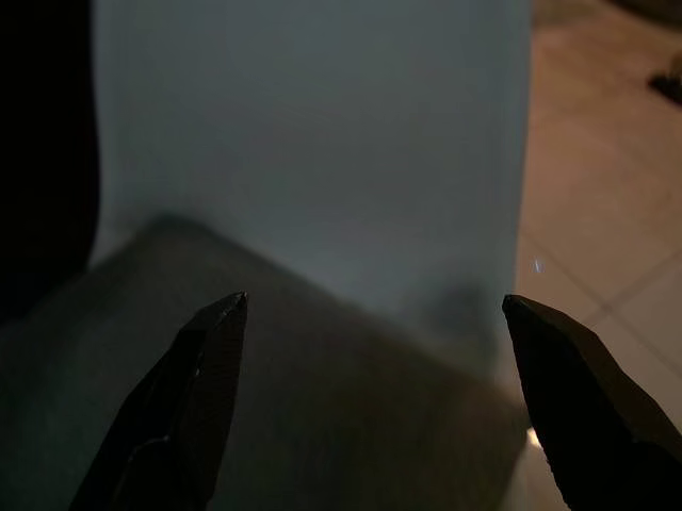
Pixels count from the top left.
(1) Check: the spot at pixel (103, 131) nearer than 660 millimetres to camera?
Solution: Yes
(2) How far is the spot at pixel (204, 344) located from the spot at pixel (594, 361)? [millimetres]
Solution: They're about 73 millimetres apart.
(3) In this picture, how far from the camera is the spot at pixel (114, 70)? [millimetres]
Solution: Looks like 347 millimetres.
